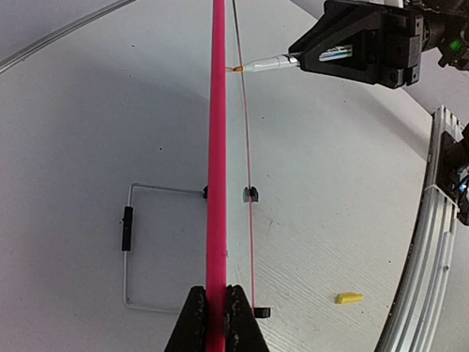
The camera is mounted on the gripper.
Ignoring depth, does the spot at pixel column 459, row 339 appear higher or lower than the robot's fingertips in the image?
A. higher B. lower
B. lower
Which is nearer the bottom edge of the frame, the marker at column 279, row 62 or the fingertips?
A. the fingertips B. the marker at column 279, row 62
A. the fingertips
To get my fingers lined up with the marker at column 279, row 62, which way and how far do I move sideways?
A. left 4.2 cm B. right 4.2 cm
B. right 4.2 cm
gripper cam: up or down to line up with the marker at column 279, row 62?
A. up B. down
A. up
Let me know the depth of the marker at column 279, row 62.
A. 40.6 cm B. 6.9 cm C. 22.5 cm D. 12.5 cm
C. 22.5 cm
